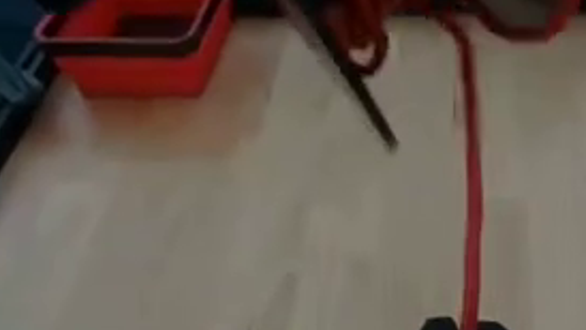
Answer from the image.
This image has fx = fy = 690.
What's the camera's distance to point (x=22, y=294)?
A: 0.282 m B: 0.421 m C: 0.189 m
B
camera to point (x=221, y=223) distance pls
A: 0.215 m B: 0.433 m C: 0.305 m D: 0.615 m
B
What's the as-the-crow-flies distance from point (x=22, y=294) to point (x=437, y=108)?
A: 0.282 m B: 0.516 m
A
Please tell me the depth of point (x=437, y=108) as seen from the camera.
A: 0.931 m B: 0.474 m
B
